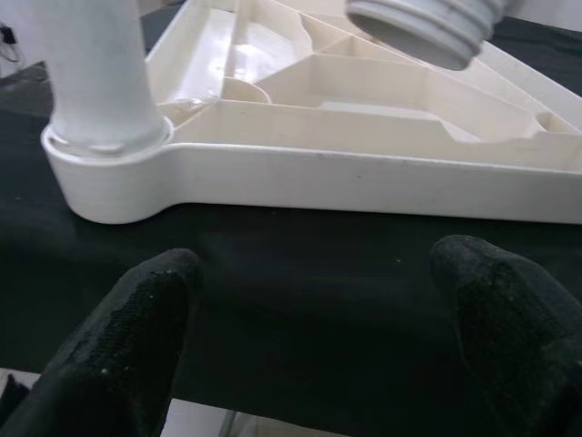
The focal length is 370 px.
**Question:** depth from camera for point (117,344)
Answer in centimeters.
**Answer:** 6.1 cm

**Question:** Which lies at the greater depth: point (284,195) or point (96,51)?
**Answer:** point (284,195)

**Question:** Find the distance between point (543,306) and the camera. Answer in centimeters.
**Answer:** 6.4 cm

**Question:** How far apart, point to point, are point (96,51) and point (146,228)? Answer in centimeters.
**Answer:** 7.9 cm

